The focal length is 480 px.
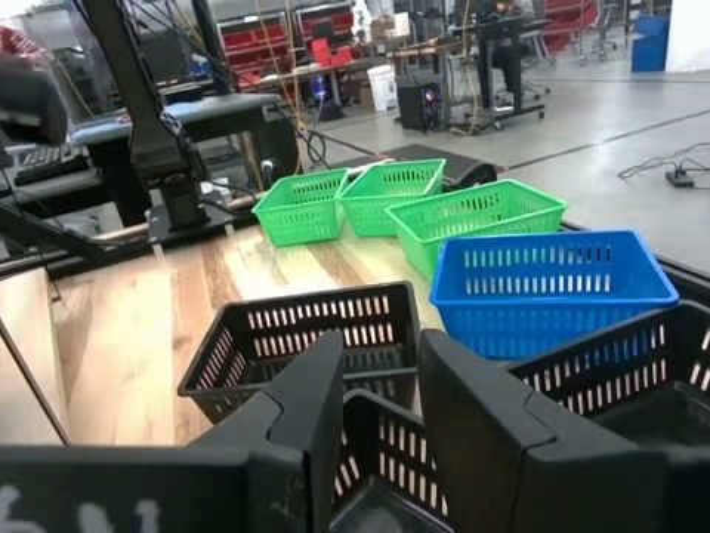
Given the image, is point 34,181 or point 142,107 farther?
point 34,181

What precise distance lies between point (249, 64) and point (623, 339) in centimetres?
366.6

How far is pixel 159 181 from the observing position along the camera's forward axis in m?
0.695

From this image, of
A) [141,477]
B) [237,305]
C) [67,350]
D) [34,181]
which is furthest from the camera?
[34,181]

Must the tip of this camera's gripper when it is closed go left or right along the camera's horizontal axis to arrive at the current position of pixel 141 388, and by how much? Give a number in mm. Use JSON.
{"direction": "left", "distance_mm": 198}

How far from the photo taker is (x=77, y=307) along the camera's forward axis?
605 millimetres

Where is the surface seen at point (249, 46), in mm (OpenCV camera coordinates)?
(-768, -1589, 3441)

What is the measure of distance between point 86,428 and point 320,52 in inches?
146.35

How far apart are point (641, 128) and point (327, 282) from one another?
3575 mm

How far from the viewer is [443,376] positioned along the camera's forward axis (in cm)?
8.6

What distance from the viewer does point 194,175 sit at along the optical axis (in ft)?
2.345

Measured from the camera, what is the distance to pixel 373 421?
10.59 inches

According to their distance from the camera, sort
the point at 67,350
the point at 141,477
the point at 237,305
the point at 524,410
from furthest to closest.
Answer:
1. the point at 67,350
2. the point at 237,305
3. the point at 524,410
4. the point at 141,477

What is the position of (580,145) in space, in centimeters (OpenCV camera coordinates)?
(151.6, -81.2, 327.8)

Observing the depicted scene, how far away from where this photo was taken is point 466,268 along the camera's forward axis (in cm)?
43.5

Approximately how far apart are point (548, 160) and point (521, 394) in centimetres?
341.1

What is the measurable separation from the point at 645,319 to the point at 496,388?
27.5cm

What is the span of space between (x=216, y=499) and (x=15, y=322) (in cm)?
58.4

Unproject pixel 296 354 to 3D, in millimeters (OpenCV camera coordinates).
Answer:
(-50, 74, 403)

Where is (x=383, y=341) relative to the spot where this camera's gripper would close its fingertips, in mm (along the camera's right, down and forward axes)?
(17, 42, 287)

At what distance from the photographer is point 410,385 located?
12.03 inches

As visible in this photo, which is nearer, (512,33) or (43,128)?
(43,128)

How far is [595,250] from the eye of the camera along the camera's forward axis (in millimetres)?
400

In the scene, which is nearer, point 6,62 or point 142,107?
point 6,62

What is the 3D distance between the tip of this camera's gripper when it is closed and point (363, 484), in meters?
0.202

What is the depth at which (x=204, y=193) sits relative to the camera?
90.2 centimetres

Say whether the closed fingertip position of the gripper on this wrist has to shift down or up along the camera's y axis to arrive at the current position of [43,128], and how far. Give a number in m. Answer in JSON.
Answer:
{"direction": "up", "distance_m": 0.101}
